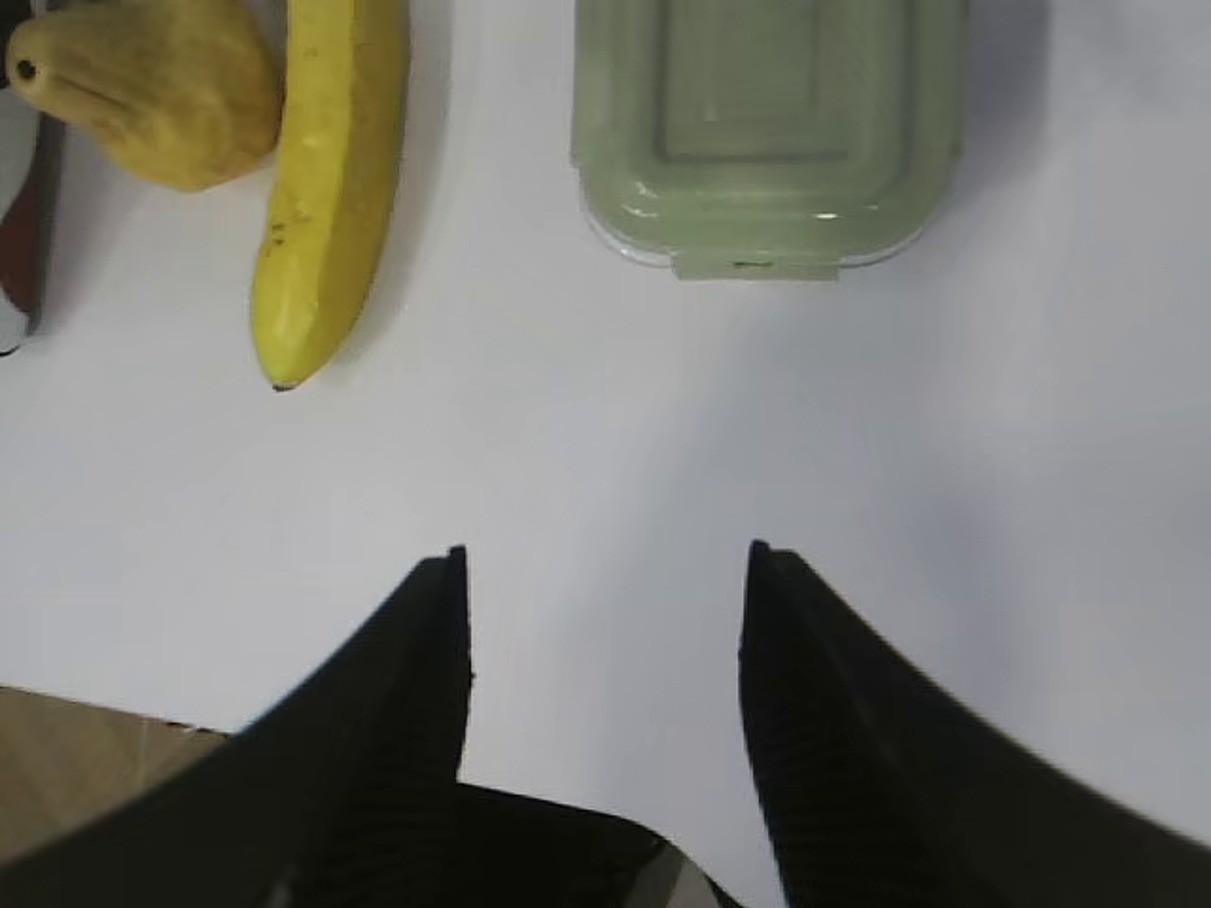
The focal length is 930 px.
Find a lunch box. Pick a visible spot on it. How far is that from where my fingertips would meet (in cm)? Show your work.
Where the fingertips would meet: pixel (600, 614), depth ≈ 12.1 cm
Lunch box: pixel (769, 123), depth ≈ 24.6 cm
Forward = object depth − fingertip depth = 24.6 − 12.1 = 12.5 cm
Right of the fingertips ≈ 4.3 cm
Down from the fingertips ≈ -10.4 cm
Distance = √(forward² + right² + down²) = √(12.5² + 4.3² + (-10.4)²) = 16.8 cm
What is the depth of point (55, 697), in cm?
37.3
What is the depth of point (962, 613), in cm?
28.7
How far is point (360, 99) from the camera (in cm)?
30.7
